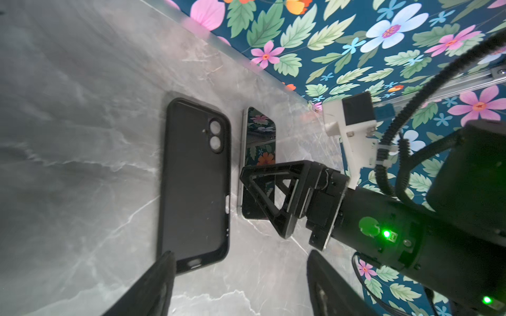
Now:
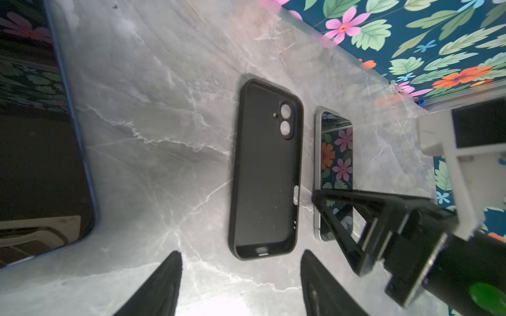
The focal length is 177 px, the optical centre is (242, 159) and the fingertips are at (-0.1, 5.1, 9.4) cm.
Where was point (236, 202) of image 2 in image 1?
[163, 218]
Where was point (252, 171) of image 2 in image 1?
[181, 186]
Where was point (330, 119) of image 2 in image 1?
[257, 133]
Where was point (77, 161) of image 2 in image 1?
out of view
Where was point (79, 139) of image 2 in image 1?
out of view
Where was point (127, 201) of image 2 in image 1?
[16, 234]
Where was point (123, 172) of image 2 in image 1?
[12, 202]
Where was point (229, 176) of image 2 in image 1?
[155, 193]
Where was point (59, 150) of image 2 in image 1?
out of view
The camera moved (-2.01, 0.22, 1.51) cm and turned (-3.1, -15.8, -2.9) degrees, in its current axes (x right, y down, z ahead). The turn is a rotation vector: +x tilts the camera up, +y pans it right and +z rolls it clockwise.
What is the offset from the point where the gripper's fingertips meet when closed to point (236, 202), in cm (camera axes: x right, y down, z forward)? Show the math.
In image 1: (163, 218)
Lens distortion: small
Corrected for the turn = (163, 218) rotated by (3.1, 15.8, 2.9) degrees = (215, 201)
Disparity in x = 215 - 236 = -21 px
Pixels from centre = 215 - 242 = -27 px
Depth = (focal length · move right - pixels from centre · move ahead) / disparity = (177 · (-2.01) - (-27) · 1.51) / (-21) = (-355.77 - (-40.77)) / (-21) = -315 / (-21) = 15.0 cm
Right of the camera ≈ -0.5 cm
Down from the camera ≈ 3.4 cm
From the fingertips = (right, down, depth) - fingertips = (-0.5, 3.4, 15.0) - (-0.1, 5.1, 9.4) = (-0.4, -1.7, 5.6) cm
Between the fingers? no
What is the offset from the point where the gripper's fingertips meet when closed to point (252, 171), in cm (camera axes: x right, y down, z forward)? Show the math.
In image 1: (181, 186)
Lens distortion: small
Corrected for the turn = (181, 186) rotated by (3.1, 15.8, 2.9) degrees = (231, 173)
Disparity in x = 231 - 252 = -21 px
Pixels from centre = 231 - 242 = -11 px
Depth = (focal length · move right - pixels from centre · move ahead) / disparity = (177 · (-2.01) - (-11) · 1.51) / (-21) = (-355.77 - (-16.61)) / (-21) = -339.16 / (-21) = 16.2 cm
Right of the camera = (x - centre x) · depth / focal length = (252 - 242) · 16.2 / 177 = 0.9 cm
Down from the camera = (y - centre y) · depth / focal length = (171 - 159) · 16.2 / 177 = 1.1 cm
From the fingertips = (right, down, depth) - fingertips = (0.9, 1.1, 16.2) - (-0.1, 5.1, 9.4) = (1.0, -4.0, 6.8) cm
Between the fingers? no
